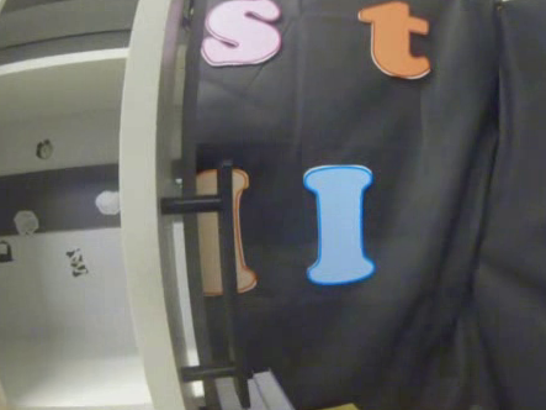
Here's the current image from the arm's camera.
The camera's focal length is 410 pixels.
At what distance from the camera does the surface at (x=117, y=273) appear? approximately 22.0 inches
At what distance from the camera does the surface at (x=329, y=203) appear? approximately 32.5 inches
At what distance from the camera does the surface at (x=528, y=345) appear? approximately 25.6 inches
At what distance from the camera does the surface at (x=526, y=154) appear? approximately 29.7 inches
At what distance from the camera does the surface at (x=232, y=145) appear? approximately 33.4 inches
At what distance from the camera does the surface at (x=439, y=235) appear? approximately 31.9 inches
